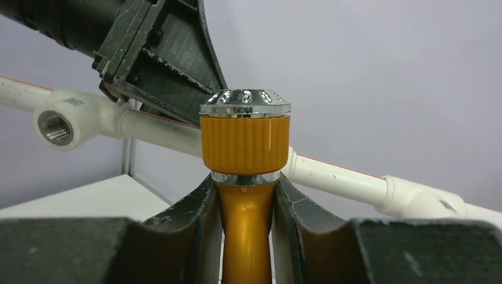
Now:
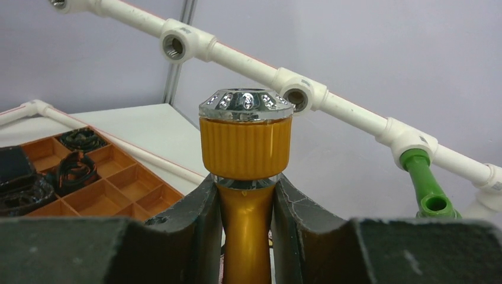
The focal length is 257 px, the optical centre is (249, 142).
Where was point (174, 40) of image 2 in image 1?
[58, 117]
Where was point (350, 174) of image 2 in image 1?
hidden
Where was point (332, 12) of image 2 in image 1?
[287, 52]
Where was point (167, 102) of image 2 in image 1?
[126, 172]
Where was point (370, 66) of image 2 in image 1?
[341, 104]
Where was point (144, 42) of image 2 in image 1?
hidden
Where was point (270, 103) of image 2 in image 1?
moved
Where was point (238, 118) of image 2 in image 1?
moved
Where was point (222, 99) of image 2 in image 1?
moved
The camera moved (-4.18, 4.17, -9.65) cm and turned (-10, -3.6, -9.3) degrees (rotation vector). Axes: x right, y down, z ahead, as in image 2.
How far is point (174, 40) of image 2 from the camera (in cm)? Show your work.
Match in image 1: (58, 117)
Lens distortion: small
With the camera's turn undone = (58, 117) rotated by (10, 3.6, 9.3) degrees = (85, 43)
Shift in x = 85 - 174 = -89 px
Pixels from centre = 85 - 249 = -164 px
Depth = (focal length × move right - pixels from centre × move ahead) / shift = (257 × (-4.18) - (-164) × (-9.65)) / (-89) = (-1074.26 - 1582.6) / (-89) = -2656.86 / (-89) = 29.9 cm
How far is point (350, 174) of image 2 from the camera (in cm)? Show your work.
Match in image 1: hidden, so can't triangulate
Depth by eye ≈ 62.3 cm
